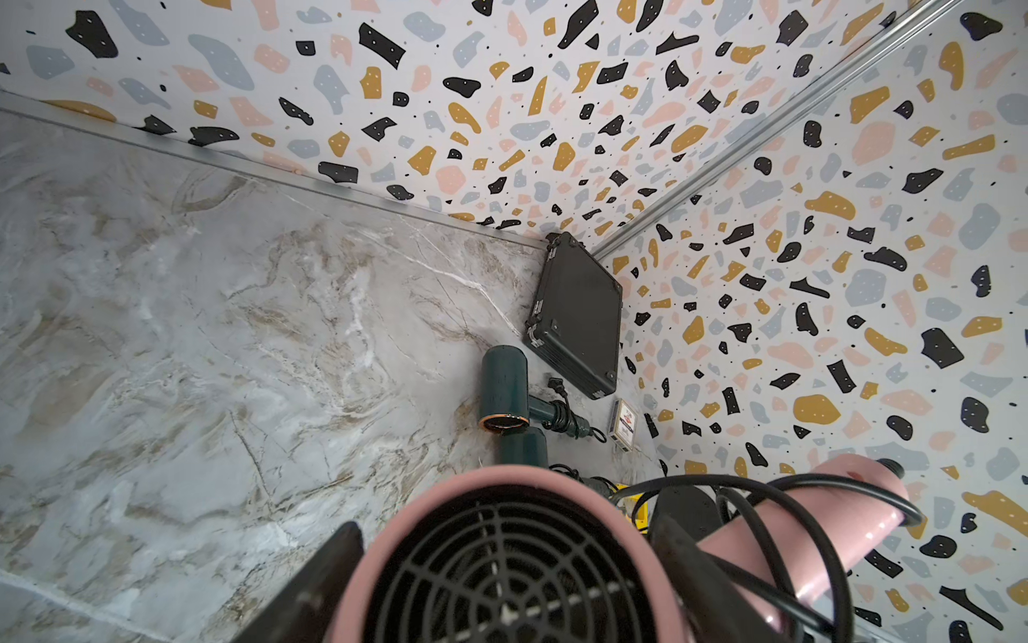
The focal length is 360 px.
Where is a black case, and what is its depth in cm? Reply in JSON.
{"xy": [573, 327], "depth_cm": 67.8}
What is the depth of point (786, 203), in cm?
69.2
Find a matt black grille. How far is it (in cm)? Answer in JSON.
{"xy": [508, 568], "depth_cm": 7.2}
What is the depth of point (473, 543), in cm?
7.5
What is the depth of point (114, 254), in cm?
34.9
